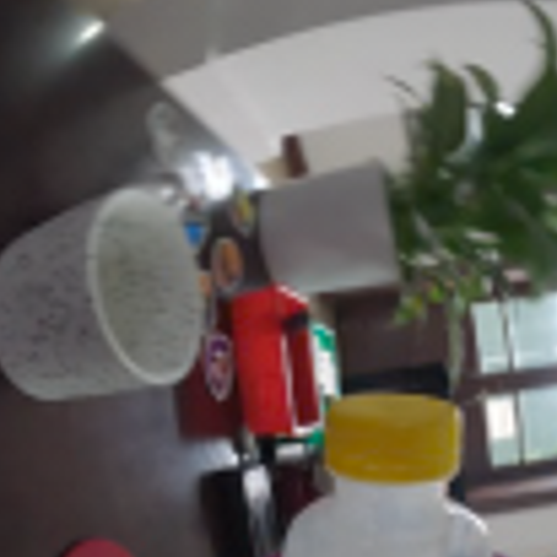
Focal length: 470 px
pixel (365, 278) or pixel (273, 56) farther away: pixel (273, 56)
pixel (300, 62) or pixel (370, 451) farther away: pixel (300, 62)
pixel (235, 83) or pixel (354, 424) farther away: pixel (235, 83)
